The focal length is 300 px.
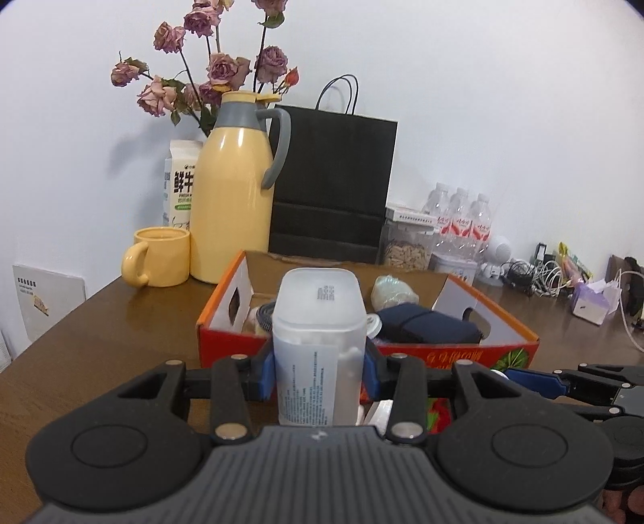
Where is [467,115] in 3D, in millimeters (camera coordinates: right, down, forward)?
(382, -399, 639)

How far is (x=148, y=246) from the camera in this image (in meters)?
0.392

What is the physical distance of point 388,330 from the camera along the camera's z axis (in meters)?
0.331

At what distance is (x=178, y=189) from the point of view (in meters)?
0.494

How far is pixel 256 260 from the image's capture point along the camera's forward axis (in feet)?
1.378

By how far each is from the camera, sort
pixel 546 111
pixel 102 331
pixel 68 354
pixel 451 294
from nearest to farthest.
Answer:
pixel 68 354
pixel 102 331
pixel 451 294
pixel 546 111

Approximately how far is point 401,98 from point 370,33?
0.193m

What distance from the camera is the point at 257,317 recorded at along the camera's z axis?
254mm

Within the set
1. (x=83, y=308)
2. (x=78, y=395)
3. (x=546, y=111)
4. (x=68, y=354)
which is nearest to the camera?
(x=78, y=395)

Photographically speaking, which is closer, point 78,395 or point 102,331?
point 78,395

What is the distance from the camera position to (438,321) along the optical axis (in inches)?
11.96

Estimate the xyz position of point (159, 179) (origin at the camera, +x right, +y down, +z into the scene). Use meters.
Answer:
(-0.399, -0.224, 0.647)

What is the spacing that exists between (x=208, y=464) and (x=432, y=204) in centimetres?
73.8

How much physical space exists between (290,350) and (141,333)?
26.8 cm

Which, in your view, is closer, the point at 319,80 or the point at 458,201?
the point at 319,80

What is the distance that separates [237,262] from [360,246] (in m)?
0.310

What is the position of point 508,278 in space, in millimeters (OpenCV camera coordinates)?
(528, 25, 726)

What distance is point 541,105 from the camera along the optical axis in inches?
24.39

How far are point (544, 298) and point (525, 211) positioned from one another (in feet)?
0.843

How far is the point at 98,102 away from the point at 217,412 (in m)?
0.917

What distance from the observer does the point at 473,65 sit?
592mm

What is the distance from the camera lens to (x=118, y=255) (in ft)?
2.281
